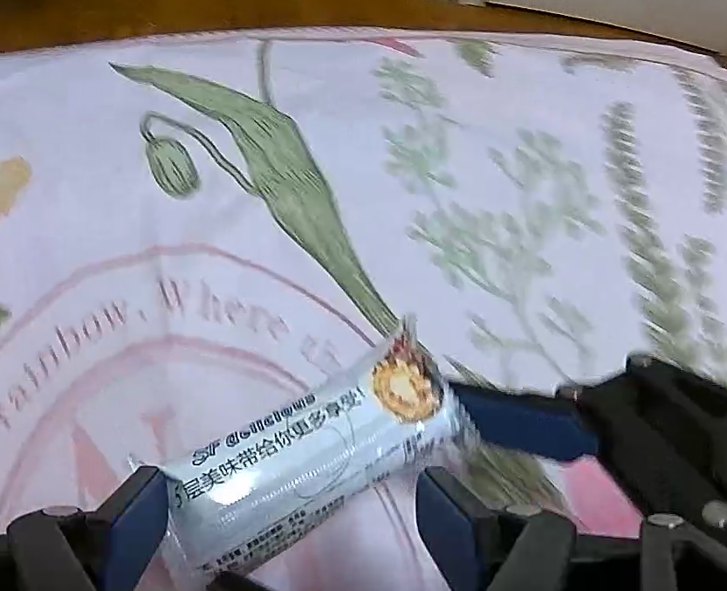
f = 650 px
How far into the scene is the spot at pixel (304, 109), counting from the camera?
Around 37.2 centimeters.
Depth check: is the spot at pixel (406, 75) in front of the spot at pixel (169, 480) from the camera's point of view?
Nope
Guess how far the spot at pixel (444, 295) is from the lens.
32.4 centimeters.
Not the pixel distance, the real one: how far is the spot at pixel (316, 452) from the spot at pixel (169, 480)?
3.6 centimeters
